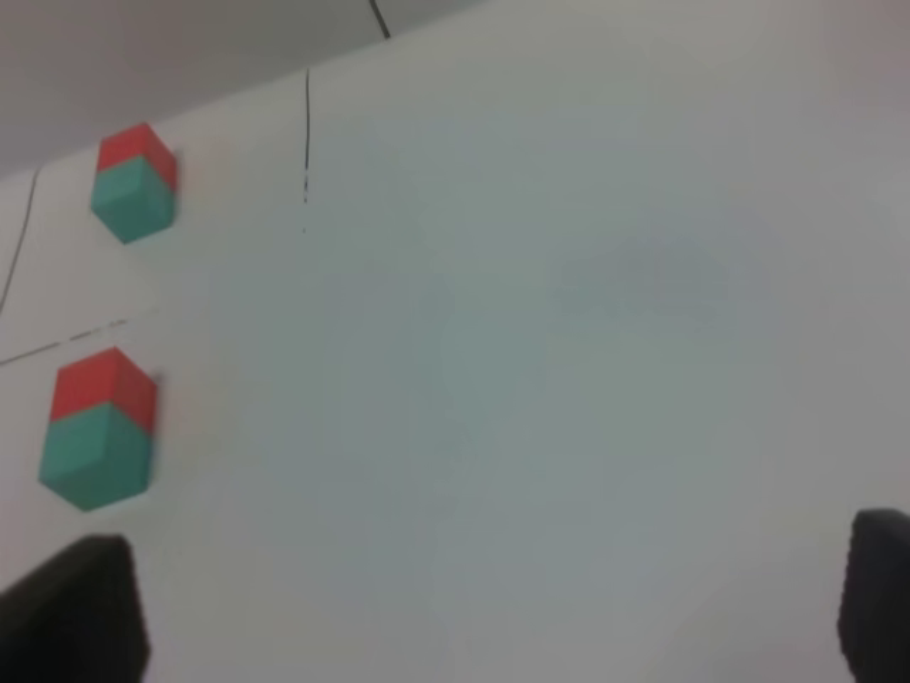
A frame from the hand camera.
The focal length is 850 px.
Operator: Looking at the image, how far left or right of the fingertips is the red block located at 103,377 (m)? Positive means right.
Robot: -0.199
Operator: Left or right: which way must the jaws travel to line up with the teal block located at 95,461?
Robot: left
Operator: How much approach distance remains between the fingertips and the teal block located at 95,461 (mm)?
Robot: 294
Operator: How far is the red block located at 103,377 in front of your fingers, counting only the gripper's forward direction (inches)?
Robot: 13.5
